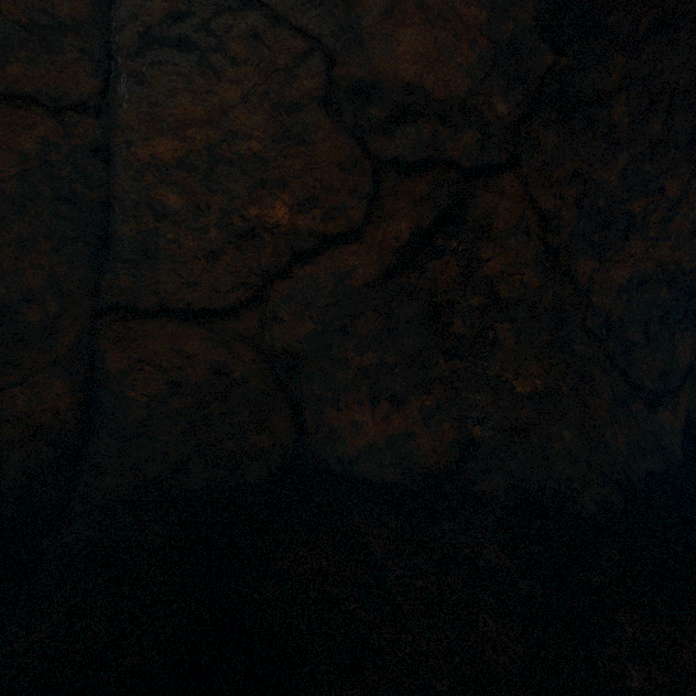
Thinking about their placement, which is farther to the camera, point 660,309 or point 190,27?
point 660,309

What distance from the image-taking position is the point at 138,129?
2589mm

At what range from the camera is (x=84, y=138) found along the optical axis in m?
2.57

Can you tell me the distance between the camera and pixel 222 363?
281 centimetres

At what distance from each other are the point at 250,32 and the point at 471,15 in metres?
1.63

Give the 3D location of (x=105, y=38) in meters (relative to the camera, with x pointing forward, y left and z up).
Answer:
(2.50, 1.57, 2.00)

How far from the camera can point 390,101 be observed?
290 cm

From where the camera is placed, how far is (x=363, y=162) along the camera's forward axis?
2.87 meters

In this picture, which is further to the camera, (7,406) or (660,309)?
(660,309)

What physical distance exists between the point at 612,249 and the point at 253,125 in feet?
11.5

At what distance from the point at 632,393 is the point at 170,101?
475 centimetres

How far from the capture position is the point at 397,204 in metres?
3.07

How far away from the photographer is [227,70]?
2.52m

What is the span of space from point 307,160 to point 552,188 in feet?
6.78

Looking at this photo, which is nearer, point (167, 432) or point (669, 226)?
point (167, 432)

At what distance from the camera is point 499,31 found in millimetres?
2961

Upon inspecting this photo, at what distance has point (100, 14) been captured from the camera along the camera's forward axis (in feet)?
8.00

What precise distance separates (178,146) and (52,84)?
79 centimetres

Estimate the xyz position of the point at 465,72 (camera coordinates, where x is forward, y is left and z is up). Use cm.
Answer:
(303, -90, 212)

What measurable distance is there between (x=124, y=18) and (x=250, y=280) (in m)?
1.81

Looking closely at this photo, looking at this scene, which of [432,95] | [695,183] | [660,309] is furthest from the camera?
[660,309]

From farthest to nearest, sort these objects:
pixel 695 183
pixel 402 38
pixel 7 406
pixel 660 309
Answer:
pixel 660 309, pixel 695 183, pixel 402 38, pixel 7 406

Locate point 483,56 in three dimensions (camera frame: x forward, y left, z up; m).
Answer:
(3.02, -1.04, 2.24)
